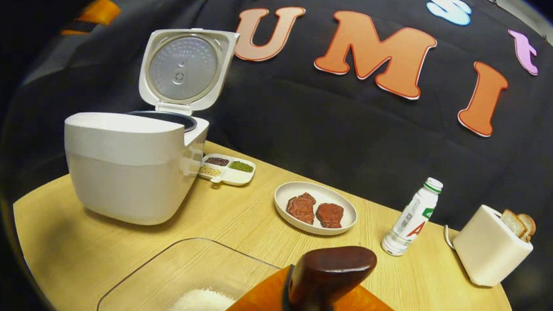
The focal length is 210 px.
Give the depth of the spot at (368, 186) relative to the camera.
Roughly 66.3 cm.

Quick one: depth of the spot at (384, 249)?
Roughly 35.7 cm.

Length of the straight line joining the spot at (440, 67) and the spot at (401, 94)?
Roughly 19.5 cm.

The spot at (401, 94): more than 120 cm from the lens or not? Return a boolean.
False

What's the distance from my viewpoint to the spot at (332, 162)?
Roughly 70.6 cm.

